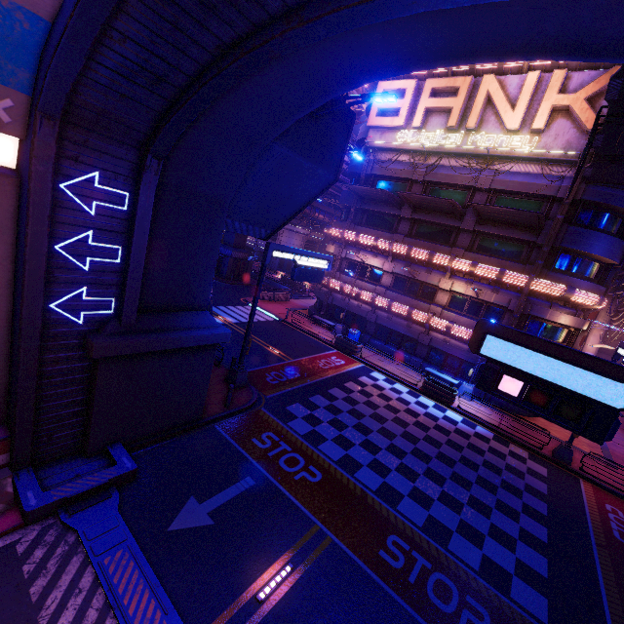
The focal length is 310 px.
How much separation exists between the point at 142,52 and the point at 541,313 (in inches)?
964

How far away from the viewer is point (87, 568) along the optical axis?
6.91m

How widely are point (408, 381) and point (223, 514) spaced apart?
16614mm

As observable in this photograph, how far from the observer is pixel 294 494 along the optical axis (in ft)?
34.1

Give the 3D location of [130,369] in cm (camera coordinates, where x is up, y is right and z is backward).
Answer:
(-171, -545, -936)

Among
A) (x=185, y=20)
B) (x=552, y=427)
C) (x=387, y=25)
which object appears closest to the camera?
(x=185, y=20)

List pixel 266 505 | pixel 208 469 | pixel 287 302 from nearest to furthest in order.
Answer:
1. pixel 266 505
2. pixel 208 469
3. pixel 287 302

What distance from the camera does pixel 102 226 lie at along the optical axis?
7867 mm

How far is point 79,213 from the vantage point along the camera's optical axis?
7.41m

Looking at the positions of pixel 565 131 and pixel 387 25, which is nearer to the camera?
pixel 387 25

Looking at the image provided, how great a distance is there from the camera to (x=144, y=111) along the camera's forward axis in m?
7.02

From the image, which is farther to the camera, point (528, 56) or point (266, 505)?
point (266, 505)

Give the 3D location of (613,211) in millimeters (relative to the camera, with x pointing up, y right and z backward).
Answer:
(6347, 18981, -19625)

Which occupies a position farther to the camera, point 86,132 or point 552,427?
point 552,427

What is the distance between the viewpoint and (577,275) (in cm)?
2059

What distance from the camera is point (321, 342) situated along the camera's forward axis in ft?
86.7

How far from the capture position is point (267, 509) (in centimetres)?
959

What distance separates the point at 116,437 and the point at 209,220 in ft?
24.5

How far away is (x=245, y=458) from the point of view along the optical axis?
37.2ft

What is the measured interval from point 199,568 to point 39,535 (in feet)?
12.4

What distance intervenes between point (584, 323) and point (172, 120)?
2635cm

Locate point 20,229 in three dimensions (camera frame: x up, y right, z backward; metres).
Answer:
(1.81, -6.38, -6.84)

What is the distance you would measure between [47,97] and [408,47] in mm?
6883
